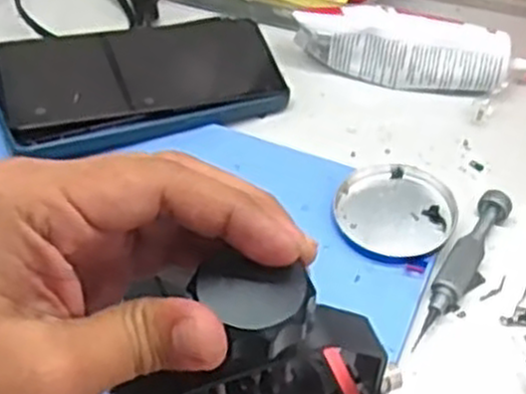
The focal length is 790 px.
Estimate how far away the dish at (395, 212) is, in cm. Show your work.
Edges: (332, 212), (457, 212)
Actual span across the line of sight ≈ 6.6 cm
Span in the image = 457 - 332 = 125 px
Depth = focal length * actual span / span in the image = 790 * 6.6 / 125 = 41.7 cm
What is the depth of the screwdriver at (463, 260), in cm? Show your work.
Edges: (504, 193), (413, 351)
Actual span across the line of sight ≈ 9.3 cm
Span in the image = sqrt((504 - 413)^2 + (351 - 193)^2) = 182 px
Depth = focal length * actual span / span in the image = 790 * 9.3 / 182 = 40.4 cm
